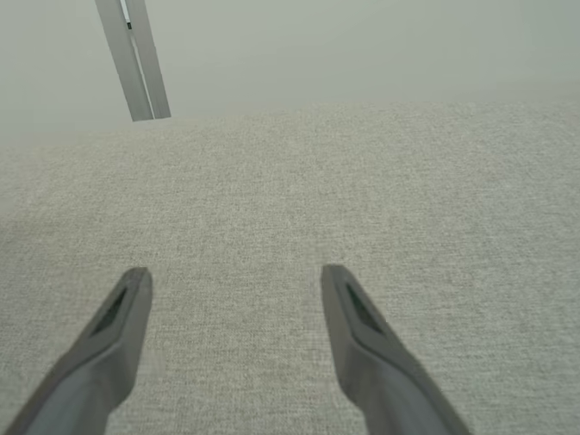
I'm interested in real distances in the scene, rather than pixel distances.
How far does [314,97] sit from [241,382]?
0.65m

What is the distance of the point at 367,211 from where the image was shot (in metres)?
0.26

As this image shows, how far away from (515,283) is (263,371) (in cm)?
12.4

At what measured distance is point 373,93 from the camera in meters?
0.77

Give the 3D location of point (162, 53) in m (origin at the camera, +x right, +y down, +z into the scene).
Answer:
(-0.212, -0.274, 0.705)

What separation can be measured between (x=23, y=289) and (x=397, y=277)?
20.0 cm

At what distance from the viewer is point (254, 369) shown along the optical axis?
0.18 m

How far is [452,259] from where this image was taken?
0.739 feet

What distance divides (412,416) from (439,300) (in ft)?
0.47

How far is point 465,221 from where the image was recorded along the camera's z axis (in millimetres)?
248

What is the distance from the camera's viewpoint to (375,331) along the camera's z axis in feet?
0.28

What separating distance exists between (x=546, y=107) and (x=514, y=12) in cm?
42.7

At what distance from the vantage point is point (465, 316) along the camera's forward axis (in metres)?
0.20

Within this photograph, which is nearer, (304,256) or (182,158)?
(304,256)

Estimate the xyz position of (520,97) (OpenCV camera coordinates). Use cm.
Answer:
(19.1, -9.9, 39.5)

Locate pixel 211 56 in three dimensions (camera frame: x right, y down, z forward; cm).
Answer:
(-13.0, -26.7, 71.2)

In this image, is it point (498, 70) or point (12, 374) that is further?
point (498, 70)

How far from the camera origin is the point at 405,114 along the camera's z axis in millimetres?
378

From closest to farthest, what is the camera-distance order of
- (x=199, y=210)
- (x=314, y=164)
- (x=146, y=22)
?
(x=199, y=210), (x=314, y=164), (x=146, y=22)

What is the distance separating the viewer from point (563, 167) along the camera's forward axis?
0.29m

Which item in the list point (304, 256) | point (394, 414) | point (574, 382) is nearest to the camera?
point (394, 414)

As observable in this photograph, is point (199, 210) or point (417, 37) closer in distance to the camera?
point (199, 210)

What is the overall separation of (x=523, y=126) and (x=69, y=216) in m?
0.33
